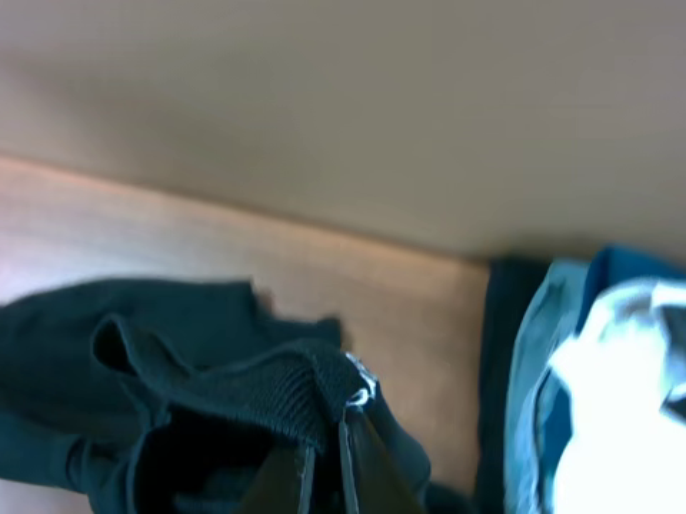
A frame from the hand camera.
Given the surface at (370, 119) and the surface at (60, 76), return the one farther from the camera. surface at (60, 76)
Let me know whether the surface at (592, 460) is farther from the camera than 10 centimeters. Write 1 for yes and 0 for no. 1
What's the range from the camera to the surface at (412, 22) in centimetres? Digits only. 26.7
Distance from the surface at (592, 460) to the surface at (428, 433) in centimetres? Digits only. 15.3
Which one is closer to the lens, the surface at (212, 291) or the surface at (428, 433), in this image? surface at (428, 433)
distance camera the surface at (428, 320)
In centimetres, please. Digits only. 46.0
